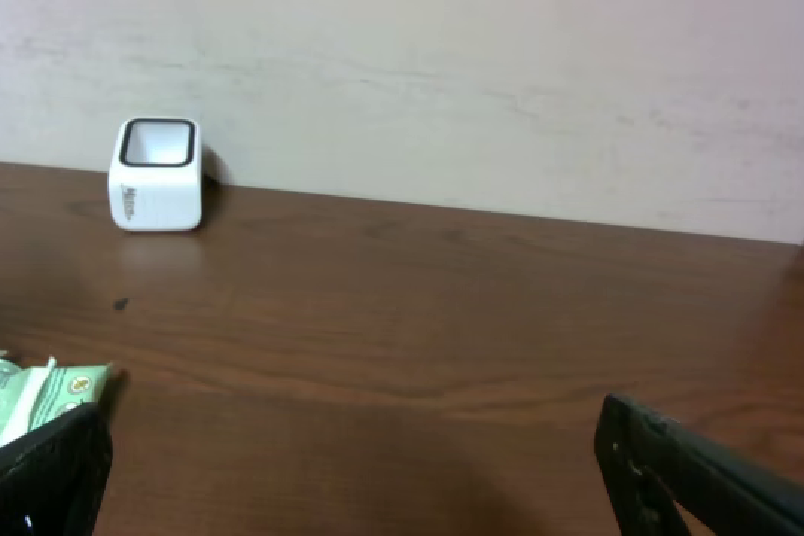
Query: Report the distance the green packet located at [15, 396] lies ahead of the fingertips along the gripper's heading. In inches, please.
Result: 5.5 in or so.
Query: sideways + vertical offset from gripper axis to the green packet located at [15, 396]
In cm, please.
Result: The gripper should go 18.5 cm to the left and 10.7 cm down.
